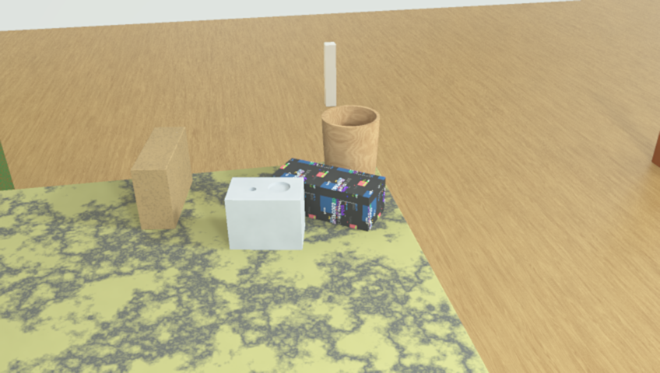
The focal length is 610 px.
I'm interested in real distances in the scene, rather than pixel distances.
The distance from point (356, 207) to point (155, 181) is 10 inches.
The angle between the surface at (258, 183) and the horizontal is 0°.
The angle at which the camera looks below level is 29°.
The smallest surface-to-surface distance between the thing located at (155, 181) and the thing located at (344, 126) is 8 inches.
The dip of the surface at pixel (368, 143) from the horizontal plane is 87°.
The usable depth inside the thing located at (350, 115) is 4 inches.
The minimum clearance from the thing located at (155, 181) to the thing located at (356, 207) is 5 inches.
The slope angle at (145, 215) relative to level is 90°.
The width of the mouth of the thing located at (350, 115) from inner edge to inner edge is 3 inches.
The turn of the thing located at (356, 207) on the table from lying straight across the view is 25°.
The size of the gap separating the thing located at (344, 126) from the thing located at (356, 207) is 1 inch.
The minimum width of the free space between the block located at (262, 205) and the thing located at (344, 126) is 4 inches.
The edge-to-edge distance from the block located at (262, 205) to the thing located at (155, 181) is 3 inches.
